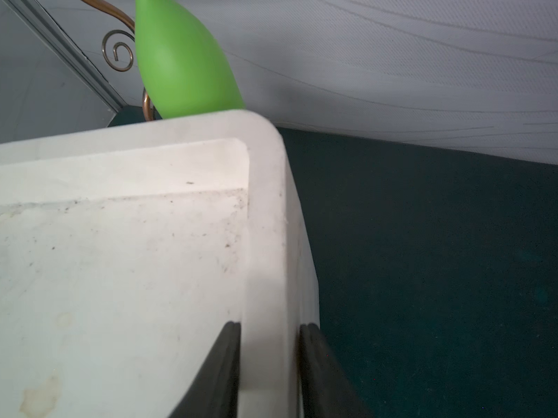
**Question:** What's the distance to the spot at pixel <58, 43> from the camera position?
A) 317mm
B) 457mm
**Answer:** B

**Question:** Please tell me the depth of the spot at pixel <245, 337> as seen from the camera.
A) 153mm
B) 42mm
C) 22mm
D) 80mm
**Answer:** D

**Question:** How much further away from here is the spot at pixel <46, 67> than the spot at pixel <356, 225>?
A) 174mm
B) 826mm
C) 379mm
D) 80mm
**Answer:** D

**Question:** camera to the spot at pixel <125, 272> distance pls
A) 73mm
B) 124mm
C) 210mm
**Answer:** B

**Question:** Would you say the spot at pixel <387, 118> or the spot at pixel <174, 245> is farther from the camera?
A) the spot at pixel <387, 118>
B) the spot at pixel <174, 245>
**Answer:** A

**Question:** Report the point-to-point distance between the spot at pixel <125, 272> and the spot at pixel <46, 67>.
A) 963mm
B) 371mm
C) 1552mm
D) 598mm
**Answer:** D

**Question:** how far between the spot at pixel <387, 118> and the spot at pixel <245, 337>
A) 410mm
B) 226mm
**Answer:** A

